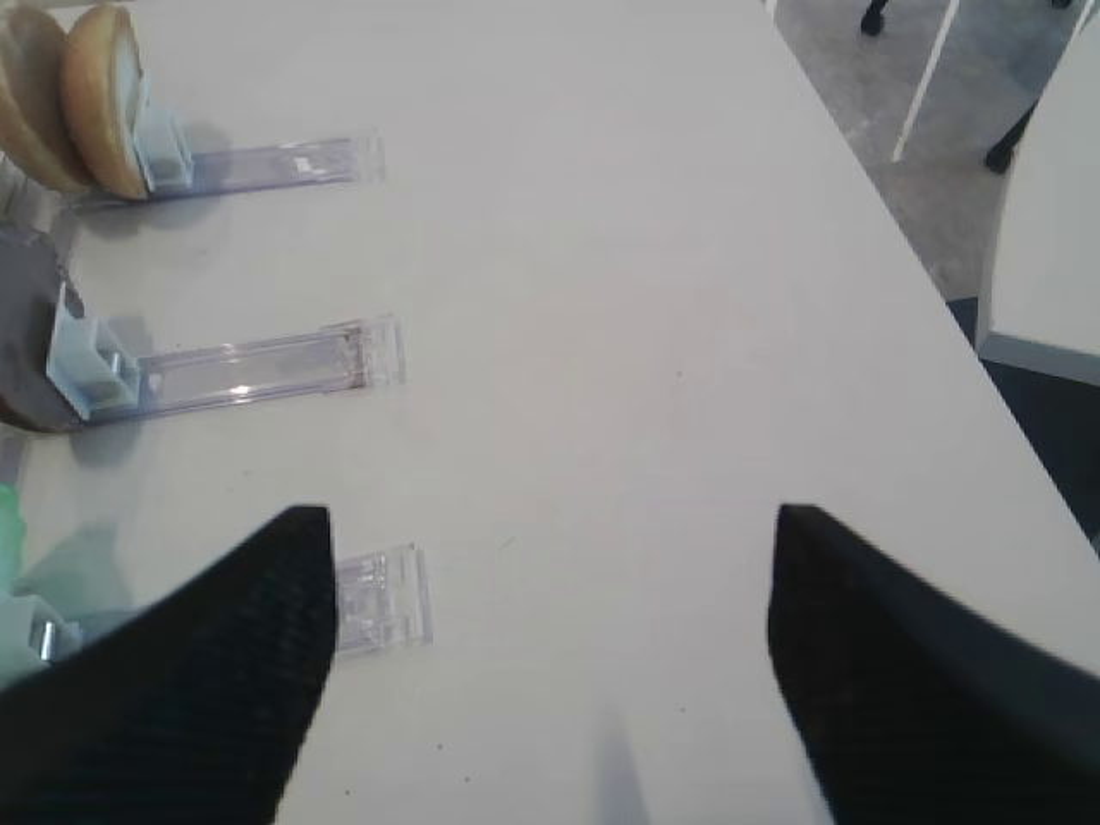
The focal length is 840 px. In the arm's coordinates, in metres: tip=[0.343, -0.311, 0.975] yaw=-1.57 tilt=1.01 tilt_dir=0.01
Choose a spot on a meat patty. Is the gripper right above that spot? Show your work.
Meat patty: pixel (26, 344)
Where the gripper would land: (559, 795)
Offset right in the picture ≈ -0.178 m
Offset up in the picture ≈ 0.128 m
Picture right, in the arm's axes = (cos(yaw), sin(yaw)) = (cos(-1.57), sin(-1.57)) = (0.001, -1.000)
Picture up, in the arm's axes = (-sin(yaw), cos(yaw)) = (1.000, 0.001)
Move = offset right * picture right + offset up * picture up = -0.178 * (0.001, -1.000) + 0.128 * (1.000, 0.001) = (0.128, 0.178) m
Target = tip + move = (0.343, -0.311) + (0.128, 0.178) = (0.471, -0.133) m
Length of the move = sqrt(0.128^2 + 0.178^2) = 0.219 m
Lined up (within 0.02 m)? 0.219 >= 0.02, so no
